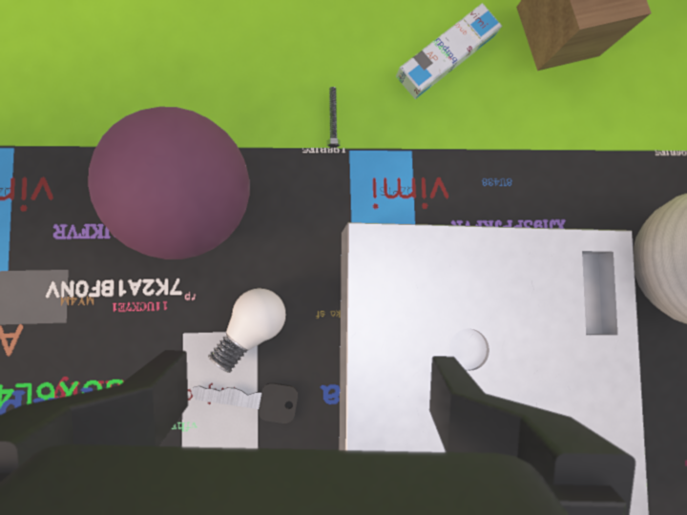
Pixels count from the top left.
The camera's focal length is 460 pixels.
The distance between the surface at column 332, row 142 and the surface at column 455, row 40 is 0.09 metres.
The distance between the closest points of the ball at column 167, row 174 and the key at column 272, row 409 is 0.06 metres.
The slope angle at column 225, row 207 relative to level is 62°.
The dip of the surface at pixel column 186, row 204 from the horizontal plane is 37°.
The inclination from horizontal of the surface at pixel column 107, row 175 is 34°.
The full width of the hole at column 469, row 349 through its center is 0.02 metres.
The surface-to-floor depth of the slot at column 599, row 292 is 0.01 metres.
